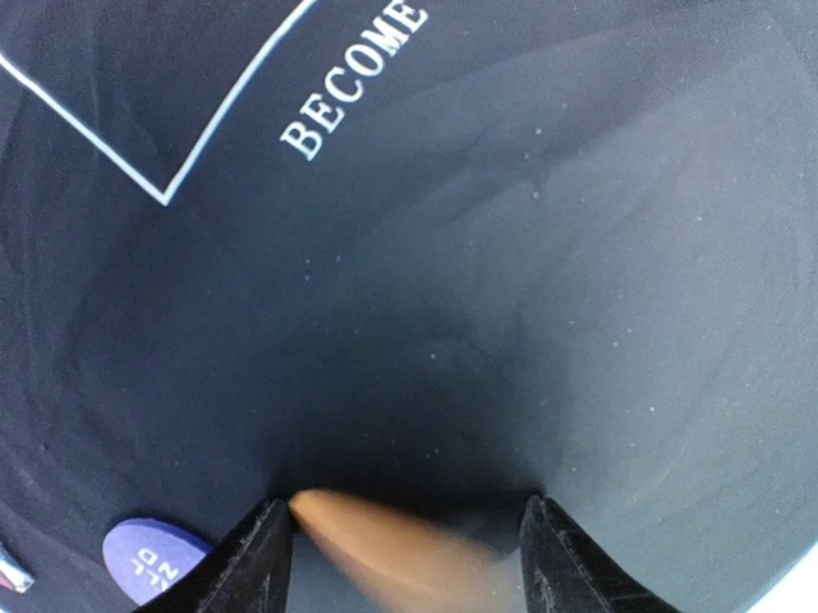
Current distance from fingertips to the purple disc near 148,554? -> 76mm
